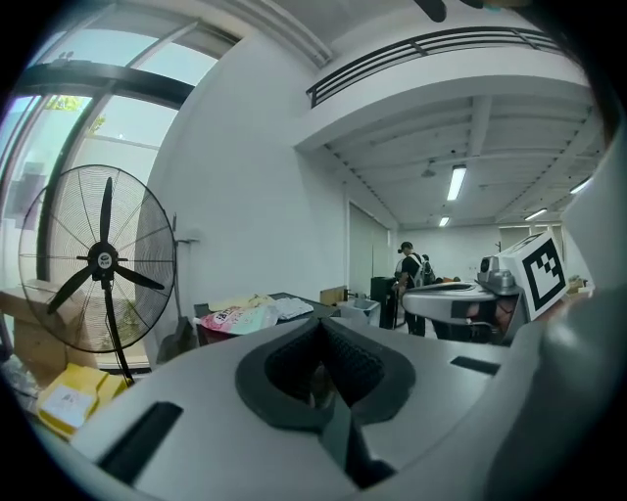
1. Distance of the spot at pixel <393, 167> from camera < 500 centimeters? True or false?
True
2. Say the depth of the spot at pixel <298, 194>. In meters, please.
1.539 meters
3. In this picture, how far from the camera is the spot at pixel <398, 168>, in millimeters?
2100 millimeters
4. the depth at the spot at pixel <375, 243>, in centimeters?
376.9 centimeters
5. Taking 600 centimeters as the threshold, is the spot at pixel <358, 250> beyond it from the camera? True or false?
False
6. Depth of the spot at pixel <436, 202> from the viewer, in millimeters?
3017 millimeters
